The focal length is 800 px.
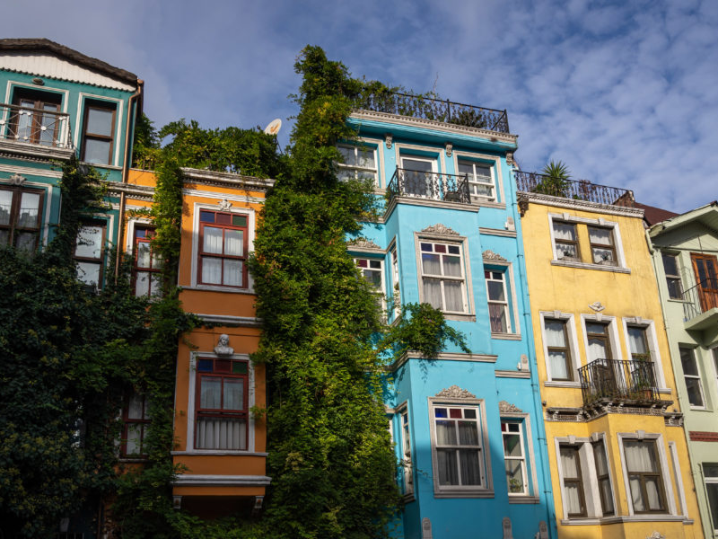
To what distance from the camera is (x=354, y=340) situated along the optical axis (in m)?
18.7

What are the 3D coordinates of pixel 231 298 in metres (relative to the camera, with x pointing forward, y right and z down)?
(17.84, -2.83, 0.65)

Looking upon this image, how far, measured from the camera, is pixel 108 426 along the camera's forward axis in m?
16.4

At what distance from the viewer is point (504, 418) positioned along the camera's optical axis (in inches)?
760

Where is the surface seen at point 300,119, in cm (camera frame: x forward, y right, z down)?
(2144, -156, -398)

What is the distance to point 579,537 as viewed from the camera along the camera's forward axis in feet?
60.8

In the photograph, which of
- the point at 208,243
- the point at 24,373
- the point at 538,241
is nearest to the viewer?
the point at 24,373

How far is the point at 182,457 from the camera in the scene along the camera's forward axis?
1597 cm

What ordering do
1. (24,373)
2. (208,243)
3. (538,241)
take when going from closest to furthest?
(24,373), (208,243), (538,241)

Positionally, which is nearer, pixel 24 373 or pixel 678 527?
pixel 24 373

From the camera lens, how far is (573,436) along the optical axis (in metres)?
19.5

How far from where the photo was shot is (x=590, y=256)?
2227 cm

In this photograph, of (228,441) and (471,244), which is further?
(471,244)

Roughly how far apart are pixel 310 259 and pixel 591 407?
25.5ft

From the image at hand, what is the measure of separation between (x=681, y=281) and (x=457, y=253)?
731 centimetres

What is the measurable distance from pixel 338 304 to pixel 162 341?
165 inches

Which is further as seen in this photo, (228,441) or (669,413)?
(669,413)

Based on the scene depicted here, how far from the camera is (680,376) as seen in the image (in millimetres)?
21200

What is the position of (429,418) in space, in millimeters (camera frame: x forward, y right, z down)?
(17942, 1576, 3321)

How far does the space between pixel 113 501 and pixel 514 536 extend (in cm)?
867

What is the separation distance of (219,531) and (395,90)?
13026 millimetres

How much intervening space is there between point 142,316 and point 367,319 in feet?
17.1

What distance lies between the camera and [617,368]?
67.2ft
